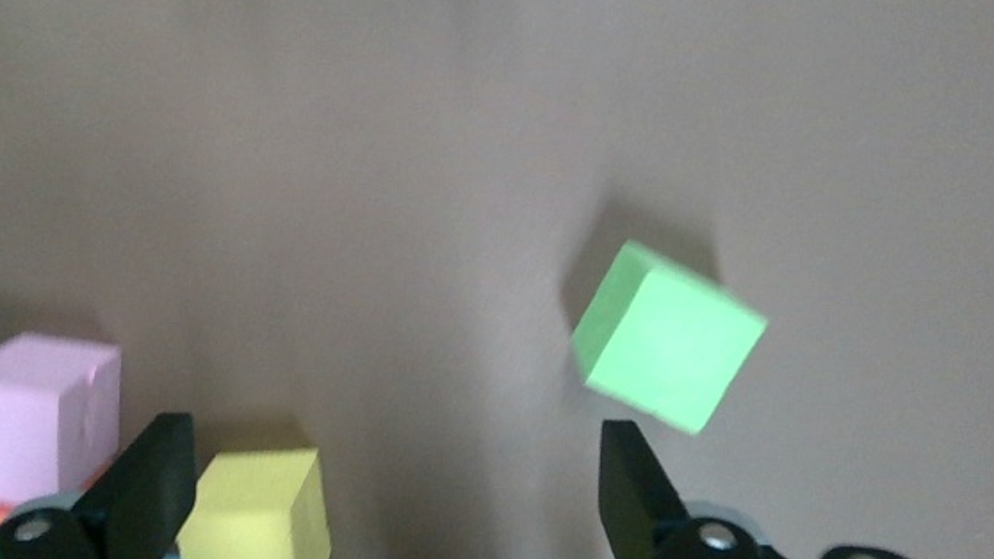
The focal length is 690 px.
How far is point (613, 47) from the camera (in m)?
0.349
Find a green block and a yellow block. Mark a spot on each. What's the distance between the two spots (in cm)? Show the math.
Green block: at (670, 339), depth ≈ 30.7 cm
Yellow block: at (257, 533), depth ≈ 33.0 cm
Difference across the image ≈ 21.5 cm
Depth difference = 33.0 − 30.7 = 2.3 cm
Straight-line distance = √(difference across the image² + depth difference²) = √(21.5² + 2.3²) = 21.6 cm
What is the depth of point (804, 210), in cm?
35.5
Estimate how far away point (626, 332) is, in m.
0.308
